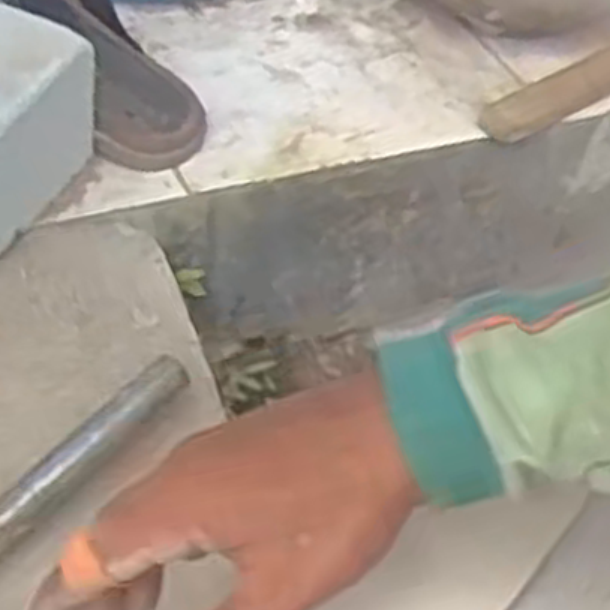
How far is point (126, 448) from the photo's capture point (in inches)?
27.45

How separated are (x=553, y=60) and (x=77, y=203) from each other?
0.41 m

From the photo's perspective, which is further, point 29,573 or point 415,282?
point 415,282

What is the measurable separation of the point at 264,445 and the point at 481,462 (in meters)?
0.08

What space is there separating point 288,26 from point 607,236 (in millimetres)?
325

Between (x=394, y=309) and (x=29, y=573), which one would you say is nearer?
(x=29, y=573)

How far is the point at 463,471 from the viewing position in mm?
427

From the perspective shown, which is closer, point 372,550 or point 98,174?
point 372,550

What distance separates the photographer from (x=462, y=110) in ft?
3.04

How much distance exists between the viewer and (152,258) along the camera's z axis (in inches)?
31.72

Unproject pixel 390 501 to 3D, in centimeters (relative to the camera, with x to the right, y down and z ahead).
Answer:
(3.0, 6.8, 41.9)

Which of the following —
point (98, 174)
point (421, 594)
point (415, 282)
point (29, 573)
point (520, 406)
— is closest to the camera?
point (520, 406)

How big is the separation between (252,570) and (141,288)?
0.39 metres

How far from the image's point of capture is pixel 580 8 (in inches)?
39.13

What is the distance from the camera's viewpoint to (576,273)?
1.06 meters

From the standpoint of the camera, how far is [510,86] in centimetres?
95.0

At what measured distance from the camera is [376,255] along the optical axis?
0.94 metres

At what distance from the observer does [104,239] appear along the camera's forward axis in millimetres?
796

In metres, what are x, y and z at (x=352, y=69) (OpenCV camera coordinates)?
(0.036, -0.181, 0.950)

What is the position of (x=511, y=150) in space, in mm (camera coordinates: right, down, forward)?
(155, -116, 931)

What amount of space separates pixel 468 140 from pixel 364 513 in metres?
0.54

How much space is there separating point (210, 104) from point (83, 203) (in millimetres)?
140

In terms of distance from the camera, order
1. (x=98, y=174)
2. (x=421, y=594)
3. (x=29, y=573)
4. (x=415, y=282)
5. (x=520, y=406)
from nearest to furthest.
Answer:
(x=520, y=406), (x=421, y=594), (x=29, y=573), (x=98, y=174), (x=415, y=282)
